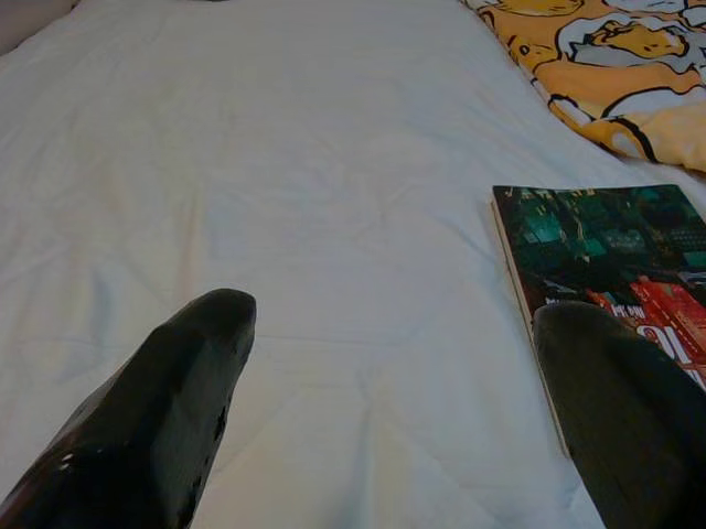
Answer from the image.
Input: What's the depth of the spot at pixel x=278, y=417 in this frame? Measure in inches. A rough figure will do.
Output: About 10 inches.
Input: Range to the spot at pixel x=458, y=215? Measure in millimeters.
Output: I'd say 355 millimeters.
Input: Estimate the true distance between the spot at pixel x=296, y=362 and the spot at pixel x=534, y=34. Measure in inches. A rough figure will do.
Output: Straight line: 22 inches.
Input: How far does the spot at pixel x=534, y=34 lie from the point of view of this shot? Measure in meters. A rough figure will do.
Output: About 0.58 meters.
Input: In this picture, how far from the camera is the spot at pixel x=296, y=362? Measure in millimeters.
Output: The camera is 271 millimeters from the spot at pixel x=296, y=362.
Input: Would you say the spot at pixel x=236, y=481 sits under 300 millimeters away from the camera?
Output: yes
